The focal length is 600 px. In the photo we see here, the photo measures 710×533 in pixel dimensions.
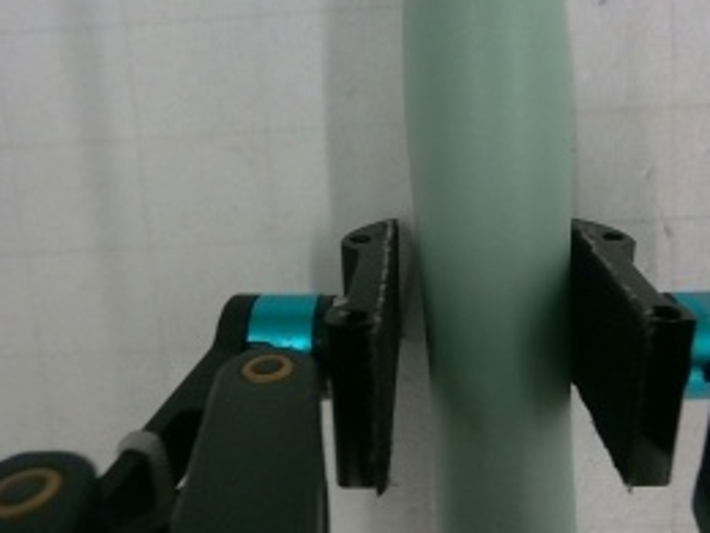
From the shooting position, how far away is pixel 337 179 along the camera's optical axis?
0.360 feet

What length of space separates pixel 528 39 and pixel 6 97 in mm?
97

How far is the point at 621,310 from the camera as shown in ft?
0.232

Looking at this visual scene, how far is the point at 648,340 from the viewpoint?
0.213ft

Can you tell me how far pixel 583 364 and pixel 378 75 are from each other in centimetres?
6.1

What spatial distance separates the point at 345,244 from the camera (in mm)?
88

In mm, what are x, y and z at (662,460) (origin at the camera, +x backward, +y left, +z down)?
(-69, -38, 24)

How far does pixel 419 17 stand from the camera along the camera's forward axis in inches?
3.03

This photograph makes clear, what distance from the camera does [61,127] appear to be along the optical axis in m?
0.116

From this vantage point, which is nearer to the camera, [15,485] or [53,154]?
[15,485]

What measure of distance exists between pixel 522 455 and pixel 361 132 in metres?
0.061

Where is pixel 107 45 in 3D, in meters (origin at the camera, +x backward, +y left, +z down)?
(-0.112, 0.045, -0.040)

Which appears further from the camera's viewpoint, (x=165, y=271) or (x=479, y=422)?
(x=165, y=271)

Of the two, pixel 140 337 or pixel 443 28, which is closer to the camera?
pixel 443 28

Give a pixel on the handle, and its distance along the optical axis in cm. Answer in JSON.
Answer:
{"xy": [492, 127], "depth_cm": 7.5}

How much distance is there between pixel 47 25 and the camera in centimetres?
11.3

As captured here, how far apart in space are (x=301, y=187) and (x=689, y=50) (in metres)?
0.074

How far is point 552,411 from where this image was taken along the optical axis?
82 mm
